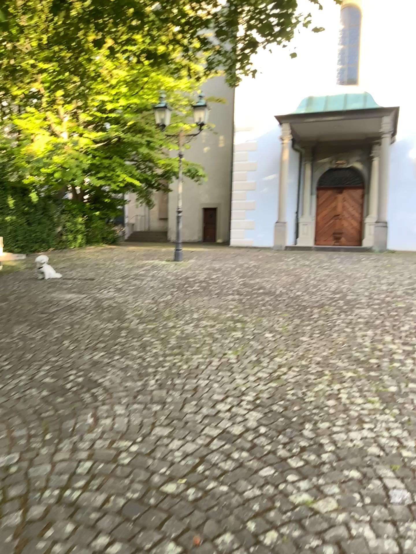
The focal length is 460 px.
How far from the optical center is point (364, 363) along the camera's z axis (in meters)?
3.42

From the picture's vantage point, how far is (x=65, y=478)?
2076mm

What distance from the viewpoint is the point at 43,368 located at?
11.5 feet

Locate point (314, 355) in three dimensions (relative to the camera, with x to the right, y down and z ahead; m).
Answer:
(0.85, 0.67, 3.67)

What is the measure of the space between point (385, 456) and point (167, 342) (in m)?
2.26

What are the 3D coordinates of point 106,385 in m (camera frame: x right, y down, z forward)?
(-0.68, 0.77, 3.10)

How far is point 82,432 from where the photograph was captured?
2.46 meters

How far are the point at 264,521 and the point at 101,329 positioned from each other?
3157 mm

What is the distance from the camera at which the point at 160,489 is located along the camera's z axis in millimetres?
1971

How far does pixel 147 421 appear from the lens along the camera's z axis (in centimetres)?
256

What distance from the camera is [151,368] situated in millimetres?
3420

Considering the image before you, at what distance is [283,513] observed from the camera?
1.80m

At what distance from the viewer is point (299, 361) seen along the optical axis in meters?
3.52

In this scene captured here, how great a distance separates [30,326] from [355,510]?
152 inches

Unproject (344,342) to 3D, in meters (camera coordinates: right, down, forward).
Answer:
(1.19, 0.62, 3.98)

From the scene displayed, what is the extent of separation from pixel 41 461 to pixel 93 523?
1.81ft
